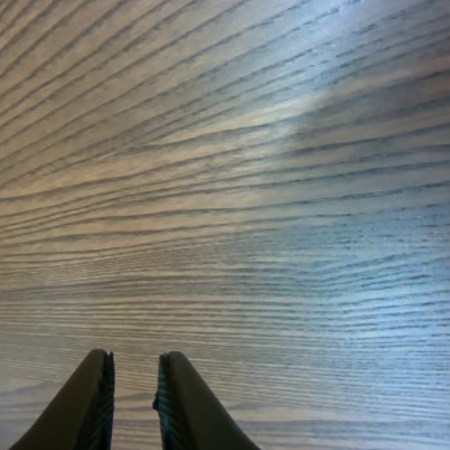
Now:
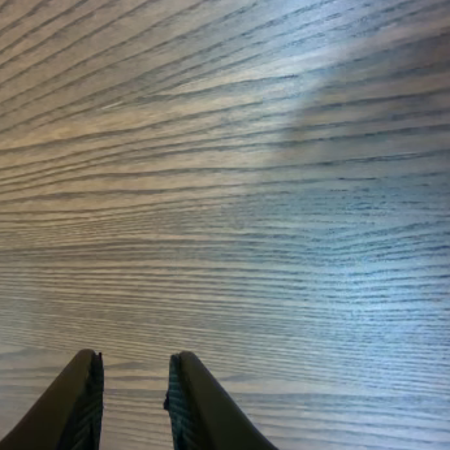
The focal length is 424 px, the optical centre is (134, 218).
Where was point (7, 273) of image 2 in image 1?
[22, 311]
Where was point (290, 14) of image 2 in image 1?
[258, 72]
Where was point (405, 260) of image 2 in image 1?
[388, 290]
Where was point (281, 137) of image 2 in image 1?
[261, 179]
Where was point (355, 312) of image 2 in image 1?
[348, 340]
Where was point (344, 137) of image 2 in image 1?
[318, 178]
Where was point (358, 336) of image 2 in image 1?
[353, 363]
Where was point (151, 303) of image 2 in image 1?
[157, 336]
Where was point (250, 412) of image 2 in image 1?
[257, 437]
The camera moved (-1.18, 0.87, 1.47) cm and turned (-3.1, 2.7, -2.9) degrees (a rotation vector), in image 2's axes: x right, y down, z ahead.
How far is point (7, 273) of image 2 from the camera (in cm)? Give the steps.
In image 1: (22, 311)
Lens distortion: small
Corrected for the turn = (22, 311) rotated by (3.1, -2.7, 2.9) degrees = (-2, 282)
Shift in x = -2 - 7 = -9 px, too small to triangulate
Depth ≈ 30.6 cm
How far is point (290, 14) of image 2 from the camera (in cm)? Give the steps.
In image 1: (258, 72)
Lens distortion: small
Corrected for the turn = (258, 72) rotated by (3.1, -2.7, 2.9) degrees = (247, 54)
Shift in x = 247 - 290 = -43 px
Pixels from centre = 247 - 134 = 113 px
Depth = (focal length * move right - pixels from centre * move ahead) / shift = (424 * (-1.18) - 113 * 1.47) / (-43) = (-500.32 - 166.11) / (-43) = -666.43 / (-43) = 15.5 cm
